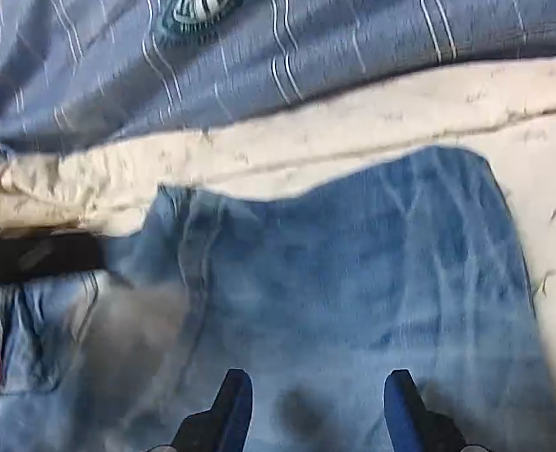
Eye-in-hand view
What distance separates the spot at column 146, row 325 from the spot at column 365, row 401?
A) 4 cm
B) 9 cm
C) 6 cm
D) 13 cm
D
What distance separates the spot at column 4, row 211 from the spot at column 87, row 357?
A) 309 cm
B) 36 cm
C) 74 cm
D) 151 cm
B
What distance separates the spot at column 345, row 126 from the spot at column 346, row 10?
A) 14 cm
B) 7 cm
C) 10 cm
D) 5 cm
A
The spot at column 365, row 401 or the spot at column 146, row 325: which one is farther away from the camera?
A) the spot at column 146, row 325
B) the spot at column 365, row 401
A
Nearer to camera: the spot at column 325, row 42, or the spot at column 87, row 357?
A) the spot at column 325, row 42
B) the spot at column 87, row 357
B
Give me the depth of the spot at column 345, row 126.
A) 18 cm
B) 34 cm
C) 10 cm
B
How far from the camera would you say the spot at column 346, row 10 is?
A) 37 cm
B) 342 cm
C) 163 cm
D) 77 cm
A
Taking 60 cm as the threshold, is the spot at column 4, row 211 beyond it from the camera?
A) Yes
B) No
B
